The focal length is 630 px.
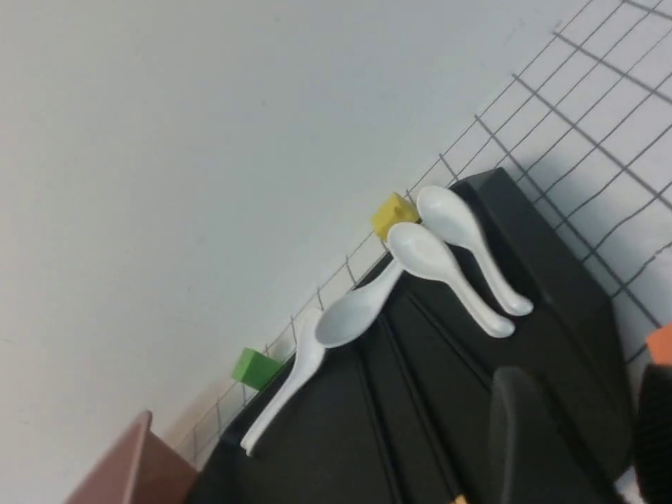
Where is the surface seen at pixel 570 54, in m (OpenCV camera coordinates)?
(0.174, -0.147, 0.477)

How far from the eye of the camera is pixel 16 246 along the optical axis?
576 mm

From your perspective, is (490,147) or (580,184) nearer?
(580,184)

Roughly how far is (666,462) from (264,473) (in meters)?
0.467

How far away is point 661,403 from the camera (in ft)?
0.361

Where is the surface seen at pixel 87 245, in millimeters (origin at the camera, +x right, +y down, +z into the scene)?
(-231, -6, 585)

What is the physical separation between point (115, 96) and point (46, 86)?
5.3 centimetres

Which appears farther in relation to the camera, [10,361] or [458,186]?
[10,361]

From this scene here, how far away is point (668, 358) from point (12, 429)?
66.9 cm

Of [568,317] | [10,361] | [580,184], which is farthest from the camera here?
[10,361]

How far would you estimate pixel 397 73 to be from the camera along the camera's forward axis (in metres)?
0.546

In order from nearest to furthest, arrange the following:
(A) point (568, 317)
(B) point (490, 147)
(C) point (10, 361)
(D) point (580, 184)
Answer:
1. (A) point (568, 317)
2. (D) point (580, 184)
3. (B) point (490, 147)
4. (C) point (10, 361)

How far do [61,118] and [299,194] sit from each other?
212mm

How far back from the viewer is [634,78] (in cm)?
40.8

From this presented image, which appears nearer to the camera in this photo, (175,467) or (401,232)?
(401,232)

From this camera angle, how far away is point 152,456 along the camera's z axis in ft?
1.928

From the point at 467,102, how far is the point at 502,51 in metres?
0.052

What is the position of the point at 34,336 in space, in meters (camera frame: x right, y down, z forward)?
(-0.302, 0.085, 0.630)

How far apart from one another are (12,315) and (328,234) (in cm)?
31.9

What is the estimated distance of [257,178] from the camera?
22.71 inches

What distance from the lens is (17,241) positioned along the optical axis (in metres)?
0.574

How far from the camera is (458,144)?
0.547 metres

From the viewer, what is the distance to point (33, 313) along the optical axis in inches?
24.25
